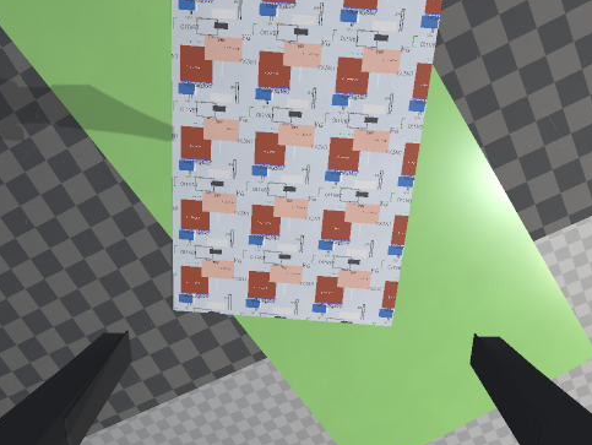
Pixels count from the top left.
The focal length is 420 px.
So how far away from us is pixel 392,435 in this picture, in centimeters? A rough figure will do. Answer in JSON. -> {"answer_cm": 44}
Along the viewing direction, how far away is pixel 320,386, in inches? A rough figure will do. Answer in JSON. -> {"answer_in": 17}
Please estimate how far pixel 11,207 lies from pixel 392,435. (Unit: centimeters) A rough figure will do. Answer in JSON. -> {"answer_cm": 43}
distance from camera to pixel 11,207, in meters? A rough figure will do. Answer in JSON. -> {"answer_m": 0.38}
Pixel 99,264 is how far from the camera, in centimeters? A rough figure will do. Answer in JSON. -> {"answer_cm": 39}
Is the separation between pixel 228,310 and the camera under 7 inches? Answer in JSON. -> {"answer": false}
